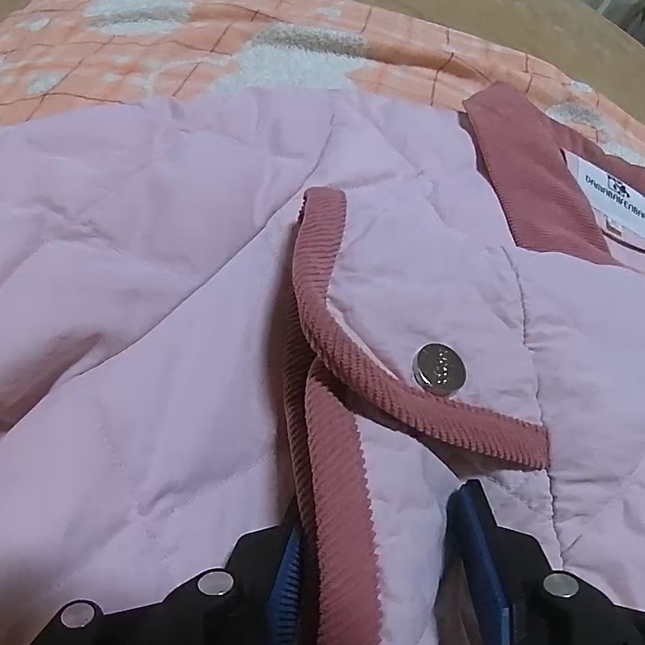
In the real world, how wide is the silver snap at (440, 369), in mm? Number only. 14
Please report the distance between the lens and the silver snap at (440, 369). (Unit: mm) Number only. 115
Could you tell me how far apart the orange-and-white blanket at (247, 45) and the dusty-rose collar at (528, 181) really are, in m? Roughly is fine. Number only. 0.22
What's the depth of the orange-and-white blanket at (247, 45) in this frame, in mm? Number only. 251
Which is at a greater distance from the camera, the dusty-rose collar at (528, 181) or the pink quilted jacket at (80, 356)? dusty-rose collar
